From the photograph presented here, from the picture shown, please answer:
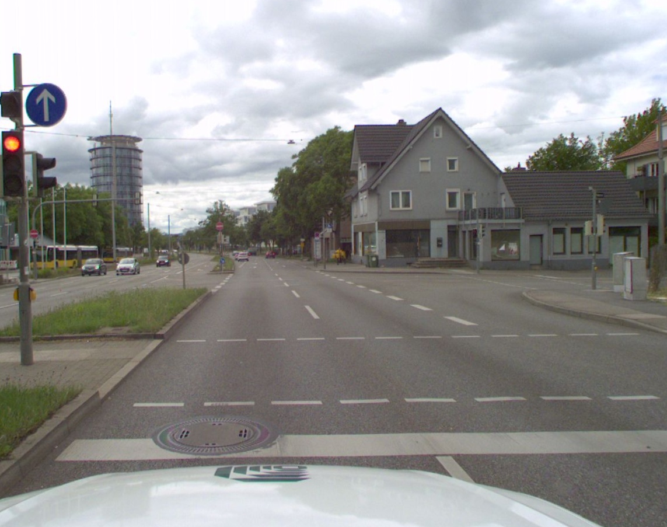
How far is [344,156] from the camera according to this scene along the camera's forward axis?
195 feet

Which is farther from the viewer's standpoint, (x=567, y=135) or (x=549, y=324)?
(x=567, y=135)

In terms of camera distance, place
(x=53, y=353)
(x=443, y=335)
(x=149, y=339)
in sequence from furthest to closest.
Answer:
(x=443, y=335)
(x=149, y=339)
(x=53, y=353)

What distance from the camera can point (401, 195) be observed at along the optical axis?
147ft

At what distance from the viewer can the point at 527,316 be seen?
13716 mm

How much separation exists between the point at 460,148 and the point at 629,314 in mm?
34151

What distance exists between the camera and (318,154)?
6155 centimetres

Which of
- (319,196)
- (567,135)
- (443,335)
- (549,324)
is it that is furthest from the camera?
(319,196)

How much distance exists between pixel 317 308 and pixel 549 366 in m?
7.92

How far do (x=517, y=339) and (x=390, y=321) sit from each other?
2.88 m

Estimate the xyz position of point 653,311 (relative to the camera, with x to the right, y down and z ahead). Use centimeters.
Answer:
(665, 99, 1318)

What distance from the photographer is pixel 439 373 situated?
730 cm

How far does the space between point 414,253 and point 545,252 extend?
9073 mm

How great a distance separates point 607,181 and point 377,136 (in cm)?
1756

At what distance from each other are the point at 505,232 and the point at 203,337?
38405 mm

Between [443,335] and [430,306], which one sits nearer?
[443,335]

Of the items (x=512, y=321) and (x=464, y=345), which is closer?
(x=464, y=345)

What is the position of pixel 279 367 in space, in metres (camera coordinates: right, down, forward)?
(-0.76, 1.35, 7.45)

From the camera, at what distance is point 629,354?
350 inches

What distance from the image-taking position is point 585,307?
1433cm

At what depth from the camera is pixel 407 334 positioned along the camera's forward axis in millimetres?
10611

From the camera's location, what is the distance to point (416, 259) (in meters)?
45.0

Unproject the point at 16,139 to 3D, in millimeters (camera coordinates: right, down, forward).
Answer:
(-4290, -1644, 7060)
